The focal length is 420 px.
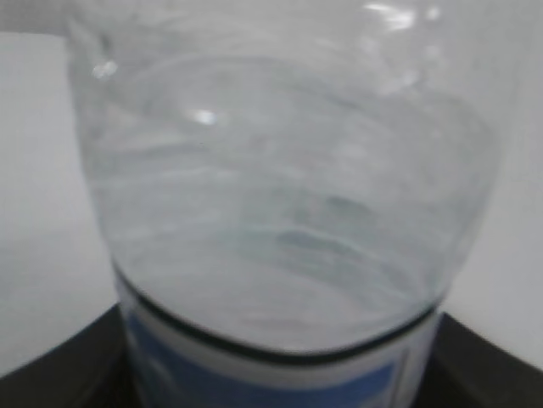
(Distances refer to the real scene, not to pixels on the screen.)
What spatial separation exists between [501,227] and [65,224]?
404 millimetres

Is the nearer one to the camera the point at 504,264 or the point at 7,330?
the point at 7,330

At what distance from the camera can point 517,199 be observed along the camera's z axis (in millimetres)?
386

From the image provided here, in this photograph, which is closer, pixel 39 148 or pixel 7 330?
pixel 7 330

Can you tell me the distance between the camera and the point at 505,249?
1.318 feet

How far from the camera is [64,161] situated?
456 mm

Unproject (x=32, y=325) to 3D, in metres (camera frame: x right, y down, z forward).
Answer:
(-0.163, 0.092, 0.284)

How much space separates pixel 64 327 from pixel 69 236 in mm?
98

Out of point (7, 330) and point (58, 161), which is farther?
point (58, 161)

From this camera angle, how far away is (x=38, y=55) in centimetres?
69.1

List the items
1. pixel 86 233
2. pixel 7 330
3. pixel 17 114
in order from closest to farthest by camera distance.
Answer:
1. pixel 7 330
2. pixel 86 233
3. pixel 17 114

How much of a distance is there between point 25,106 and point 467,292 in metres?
0.561

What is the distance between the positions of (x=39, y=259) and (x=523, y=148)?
1.401 ft

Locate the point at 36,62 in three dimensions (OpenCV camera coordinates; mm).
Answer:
(-374, -198, 661)

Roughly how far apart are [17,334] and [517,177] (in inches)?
16.54

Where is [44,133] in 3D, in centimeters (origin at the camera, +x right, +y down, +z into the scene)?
(-26.7, -6.3, 48.9)

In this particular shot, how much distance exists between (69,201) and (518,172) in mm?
422

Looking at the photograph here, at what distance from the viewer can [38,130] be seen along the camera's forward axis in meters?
0.493

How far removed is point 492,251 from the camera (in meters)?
0.409

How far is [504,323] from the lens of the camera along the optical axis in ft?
1.363

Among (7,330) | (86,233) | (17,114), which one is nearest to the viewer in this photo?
(7,330)

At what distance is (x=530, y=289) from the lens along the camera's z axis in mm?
394

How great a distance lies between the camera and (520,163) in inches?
15.10
